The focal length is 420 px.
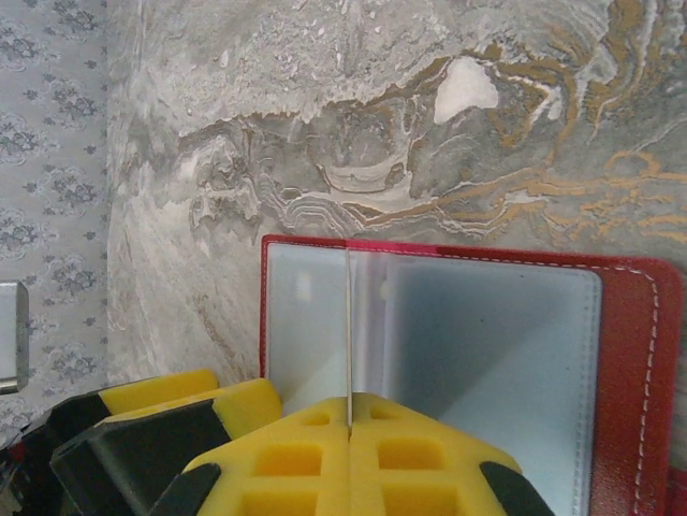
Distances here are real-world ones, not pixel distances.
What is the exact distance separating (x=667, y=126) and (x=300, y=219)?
134mm

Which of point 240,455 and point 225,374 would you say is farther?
point 225,374

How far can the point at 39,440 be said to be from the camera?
0.573 ft

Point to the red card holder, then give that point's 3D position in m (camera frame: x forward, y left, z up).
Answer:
(633, 355), at (0.085, -0.059, -0.020)

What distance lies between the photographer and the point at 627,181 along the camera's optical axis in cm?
8.9

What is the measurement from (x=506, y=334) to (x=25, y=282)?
0.600 meters

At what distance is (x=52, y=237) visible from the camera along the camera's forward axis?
53.3 cm

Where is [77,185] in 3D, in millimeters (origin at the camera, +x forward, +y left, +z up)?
(551, 355, 97)

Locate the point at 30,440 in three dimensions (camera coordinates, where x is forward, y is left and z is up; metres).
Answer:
(0.173, 0.131, -0.076)

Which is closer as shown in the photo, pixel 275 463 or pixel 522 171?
pixel 275 463

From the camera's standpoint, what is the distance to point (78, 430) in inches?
8.48

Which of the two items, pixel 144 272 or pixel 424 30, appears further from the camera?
pixel 144 272

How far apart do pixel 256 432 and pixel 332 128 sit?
0.412ft

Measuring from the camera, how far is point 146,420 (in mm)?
130

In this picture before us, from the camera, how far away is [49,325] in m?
0.532

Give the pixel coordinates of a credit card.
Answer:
(349, 323)

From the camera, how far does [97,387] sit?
565 mm

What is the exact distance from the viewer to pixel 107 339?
0.523m

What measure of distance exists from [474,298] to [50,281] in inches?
23.14
